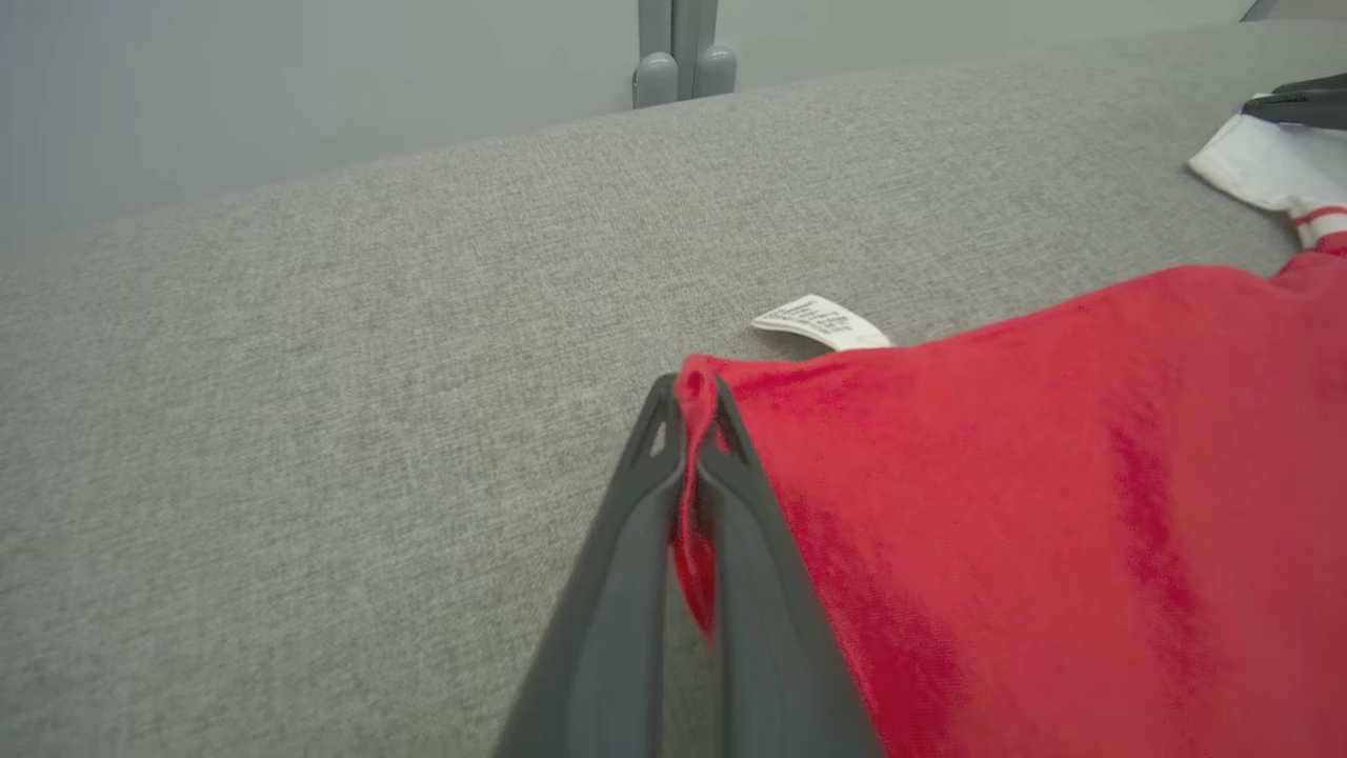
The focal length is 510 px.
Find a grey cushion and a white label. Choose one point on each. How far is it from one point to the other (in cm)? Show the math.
Grey cushion: pixel (334, 361), depth ≈ 13.6 cm
White label: pixel (811, 317), depth ≈ 14.0 cm
Offset in the image plane ≈ 13.1 cm
Depth offset = 14.0 − 13.6 = 0.4 cm
Total distance = √(offset in the image plane² + depth offset²) = √(13.1² + 0.4²) = 13.1 cm
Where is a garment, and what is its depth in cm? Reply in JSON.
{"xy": [1059, 475], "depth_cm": 11.8}
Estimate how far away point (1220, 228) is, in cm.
17.3
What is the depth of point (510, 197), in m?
0.179
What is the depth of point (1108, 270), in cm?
15.9
